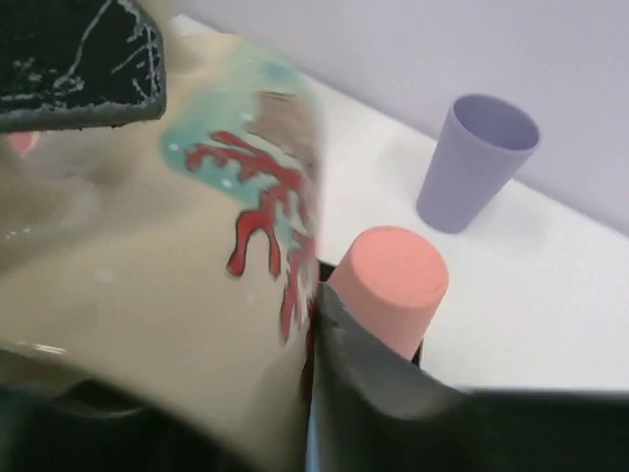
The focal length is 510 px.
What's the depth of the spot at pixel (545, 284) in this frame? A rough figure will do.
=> Its depth is about 21 inches.
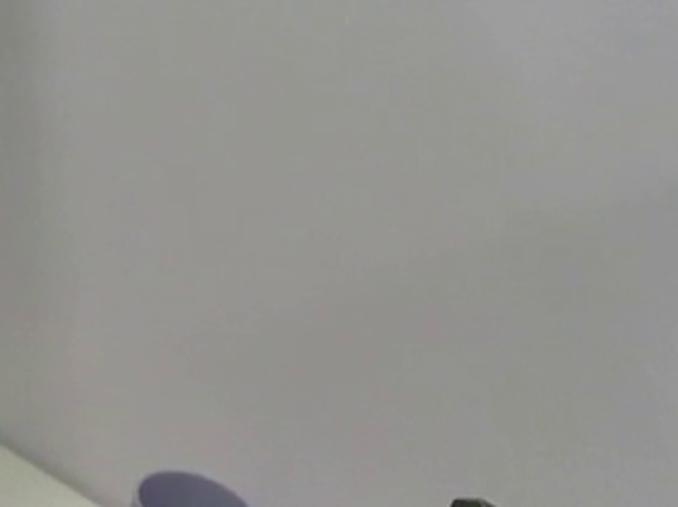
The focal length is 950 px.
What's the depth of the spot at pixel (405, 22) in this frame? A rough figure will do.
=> Its depth is about 26 inches.
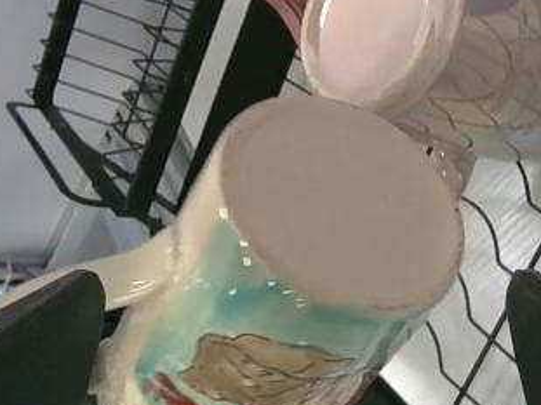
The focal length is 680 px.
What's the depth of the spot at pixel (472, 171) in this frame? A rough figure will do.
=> Its depth is about 14 inches.
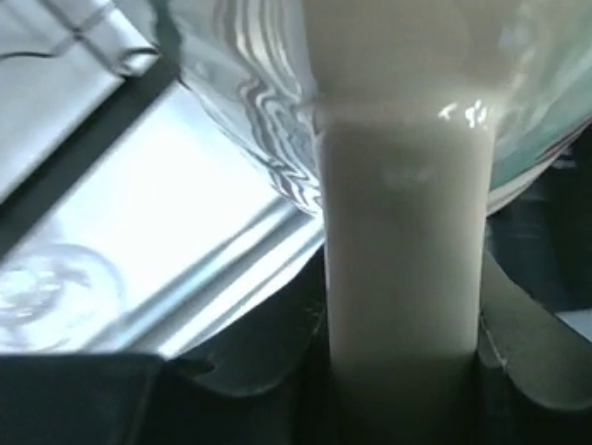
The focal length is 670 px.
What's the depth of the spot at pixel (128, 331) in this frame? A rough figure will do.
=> Its depth is about 16 inches.
